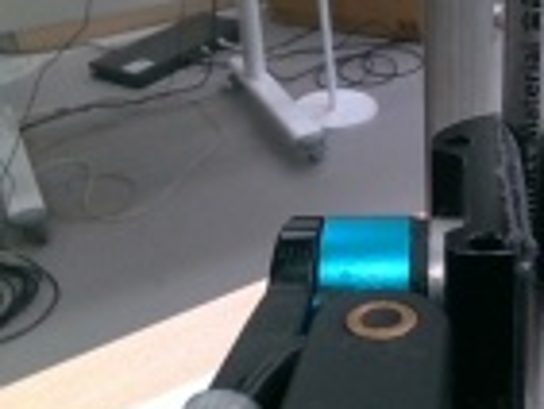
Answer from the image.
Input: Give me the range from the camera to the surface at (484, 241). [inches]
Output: It's roughly 3.2 inches from the lens.
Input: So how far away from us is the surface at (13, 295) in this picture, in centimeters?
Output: The depth is 159.3 centimeters.
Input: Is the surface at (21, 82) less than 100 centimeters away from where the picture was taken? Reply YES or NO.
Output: NO
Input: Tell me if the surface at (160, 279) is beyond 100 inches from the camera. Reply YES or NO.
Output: NO
